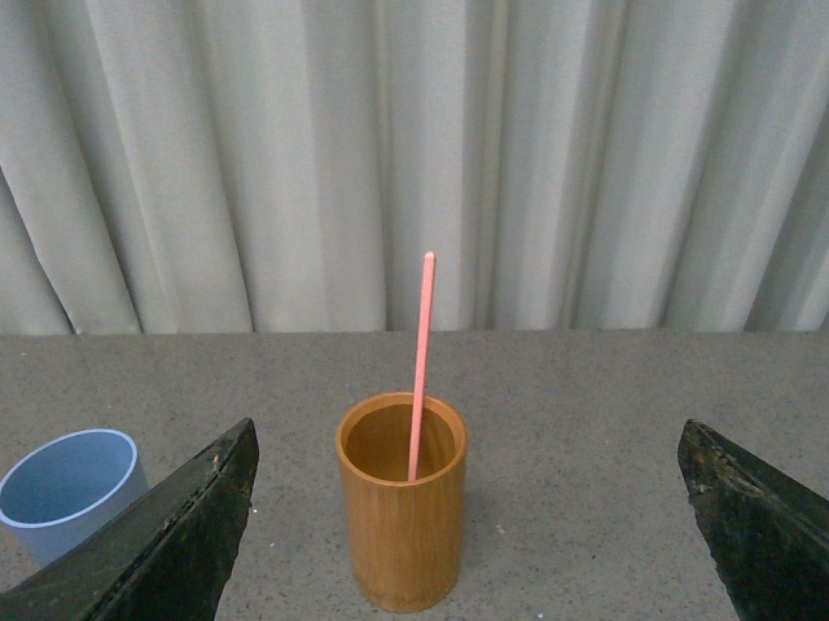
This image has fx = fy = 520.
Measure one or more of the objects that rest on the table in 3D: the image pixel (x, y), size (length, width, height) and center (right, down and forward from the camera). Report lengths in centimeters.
brown cup: [404, 537], [7.9, 7.7, 12.8], [-0.7, 13.3, 34.6] cm

